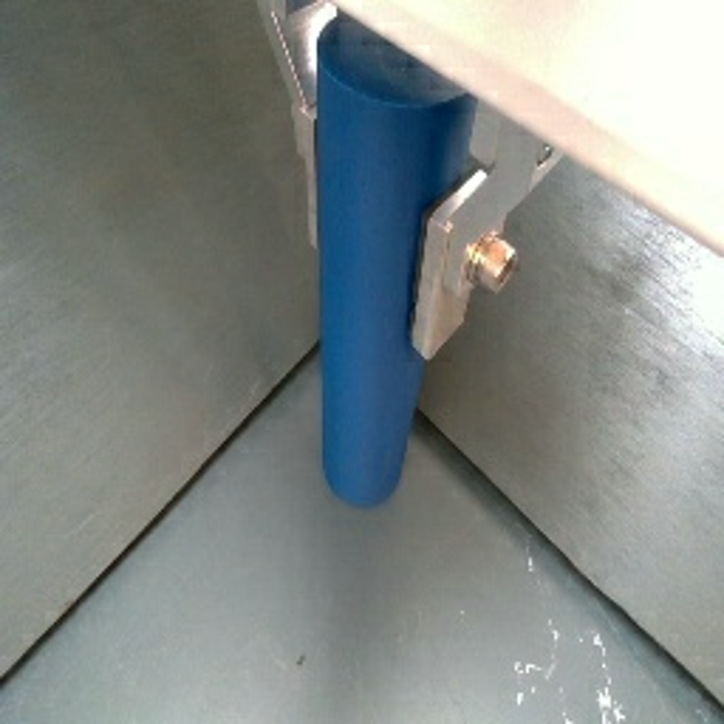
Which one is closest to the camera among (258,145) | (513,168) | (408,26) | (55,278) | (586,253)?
(408,26)

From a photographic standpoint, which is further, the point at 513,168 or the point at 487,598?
the point at 487,598

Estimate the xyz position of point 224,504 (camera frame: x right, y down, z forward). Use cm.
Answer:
(-6.1, 4.9, 20.9)

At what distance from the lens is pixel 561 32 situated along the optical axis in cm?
6.7

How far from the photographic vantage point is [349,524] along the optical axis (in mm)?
207

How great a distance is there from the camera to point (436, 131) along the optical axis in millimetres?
111

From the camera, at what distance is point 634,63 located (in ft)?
0.21

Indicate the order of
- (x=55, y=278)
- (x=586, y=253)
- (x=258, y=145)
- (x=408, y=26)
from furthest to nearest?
1. (x=258, y=145)
2. (x=586, y=253)
3. (x=55, y=278)
4. (x=408, y=26)

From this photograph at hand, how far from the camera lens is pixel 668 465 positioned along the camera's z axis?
0.581 ft

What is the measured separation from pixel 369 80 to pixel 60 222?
0.13 meters

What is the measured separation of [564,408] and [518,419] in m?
0.02

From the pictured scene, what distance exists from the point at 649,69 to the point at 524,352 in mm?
147

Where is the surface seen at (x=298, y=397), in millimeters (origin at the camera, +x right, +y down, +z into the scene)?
(-29, 13, 237)

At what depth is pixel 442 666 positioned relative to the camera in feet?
0.59

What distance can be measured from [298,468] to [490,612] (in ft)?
0.33

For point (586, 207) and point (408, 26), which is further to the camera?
point (586, 207)

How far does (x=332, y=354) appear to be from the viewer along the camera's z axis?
6.61 inches

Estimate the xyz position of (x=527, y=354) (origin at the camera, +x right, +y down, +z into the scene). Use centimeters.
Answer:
(7.9, -0.4, 20.2)

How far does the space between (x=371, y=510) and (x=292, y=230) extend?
0.11m

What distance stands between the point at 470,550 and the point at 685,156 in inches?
6.59

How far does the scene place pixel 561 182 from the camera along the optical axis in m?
0.20

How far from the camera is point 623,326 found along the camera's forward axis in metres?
0.18

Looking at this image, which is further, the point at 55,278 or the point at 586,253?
the point at 586,253
